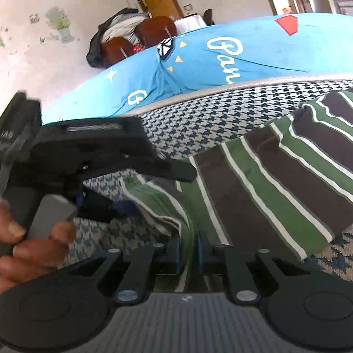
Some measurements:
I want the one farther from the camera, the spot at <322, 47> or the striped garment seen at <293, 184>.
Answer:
the spot at <322, 47>
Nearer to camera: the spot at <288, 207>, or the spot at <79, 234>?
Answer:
the spot at <288, 207>
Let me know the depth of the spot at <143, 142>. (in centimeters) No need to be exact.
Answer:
12 cm
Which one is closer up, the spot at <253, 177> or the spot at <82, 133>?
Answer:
the spot at <82, 133>
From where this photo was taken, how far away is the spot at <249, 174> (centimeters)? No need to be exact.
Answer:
22 cm
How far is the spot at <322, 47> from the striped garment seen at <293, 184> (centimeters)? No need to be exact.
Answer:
41 cm
